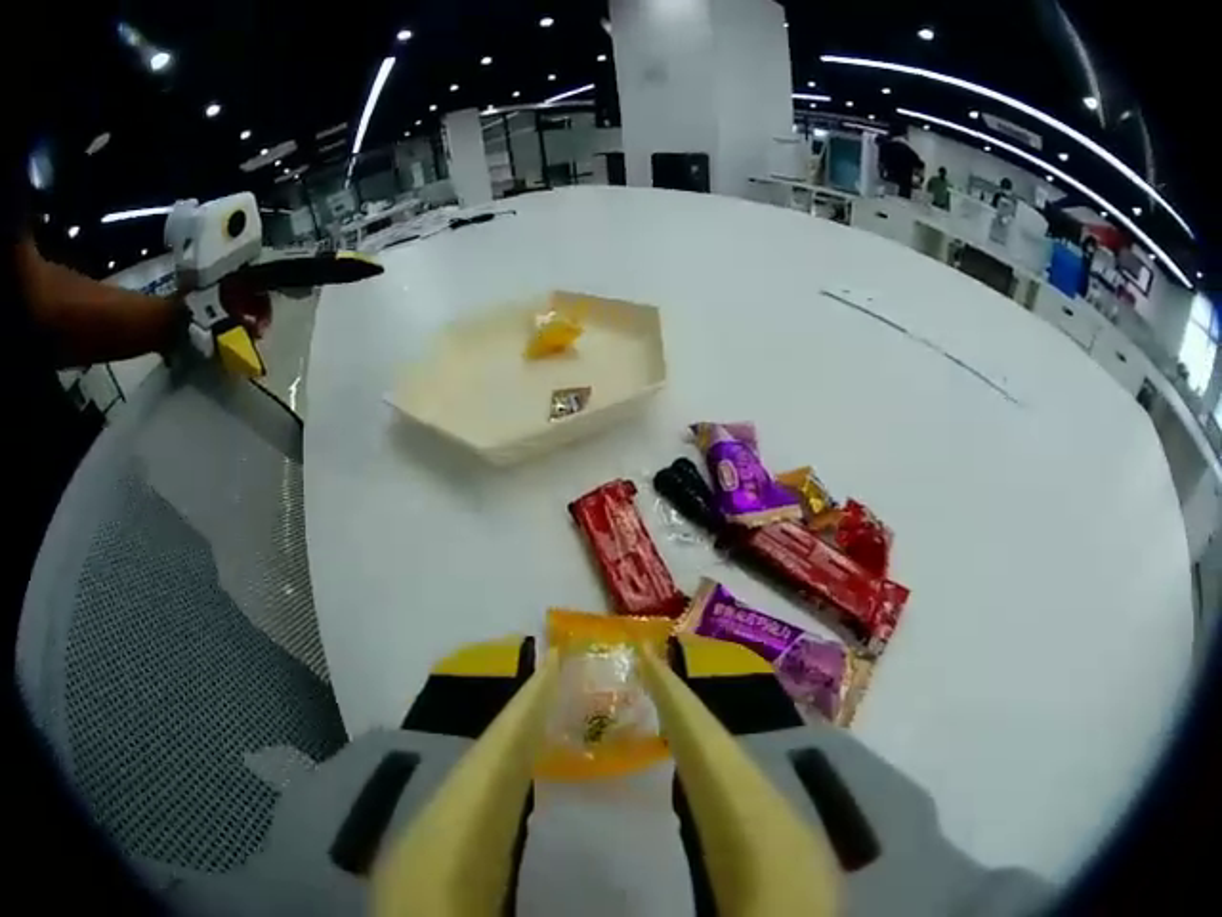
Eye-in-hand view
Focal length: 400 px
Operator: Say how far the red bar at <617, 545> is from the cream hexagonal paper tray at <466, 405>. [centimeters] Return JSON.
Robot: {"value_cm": 17.2}
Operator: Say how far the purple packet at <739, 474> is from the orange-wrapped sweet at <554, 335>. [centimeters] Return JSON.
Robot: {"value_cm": 19.7}
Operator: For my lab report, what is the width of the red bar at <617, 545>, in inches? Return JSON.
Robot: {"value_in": 1.1}
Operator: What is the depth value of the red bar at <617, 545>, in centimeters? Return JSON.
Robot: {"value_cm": 18.1}
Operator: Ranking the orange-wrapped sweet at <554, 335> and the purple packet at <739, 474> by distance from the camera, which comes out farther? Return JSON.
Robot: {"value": "orange-wrapped sweet"}
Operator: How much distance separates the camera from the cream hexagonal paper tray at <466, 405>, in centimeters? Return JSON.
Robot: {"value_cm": 28.7}
